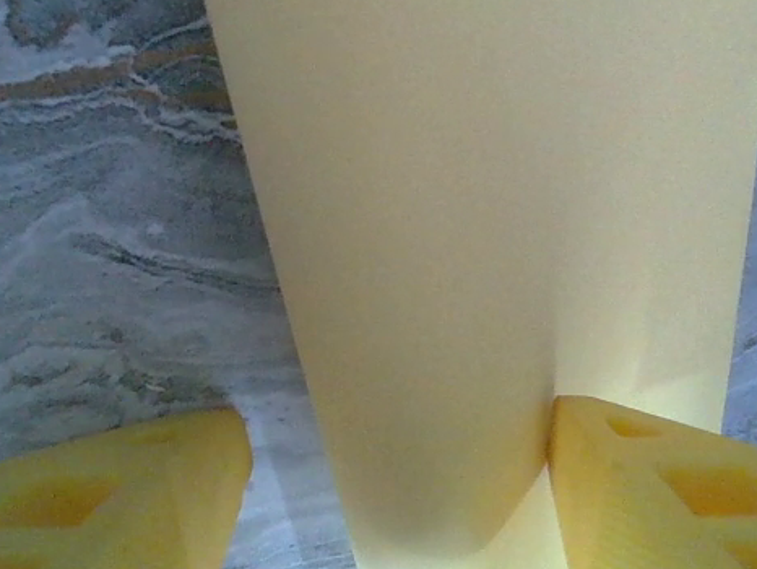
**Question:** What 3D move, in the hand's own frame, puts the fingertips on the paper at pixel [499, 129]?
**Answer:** Right by 0.014 metres; up by 0.044 metres; forward by 0.008 metres.

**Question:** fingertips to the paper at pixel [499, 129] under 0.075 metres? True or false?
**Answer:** True.

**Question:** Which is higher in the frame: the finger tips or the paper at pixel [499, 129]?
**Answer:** The paper at pixel [499, 129].

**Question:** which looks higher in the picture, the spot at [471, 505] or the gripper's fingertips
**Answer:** The gripper's fingertips.

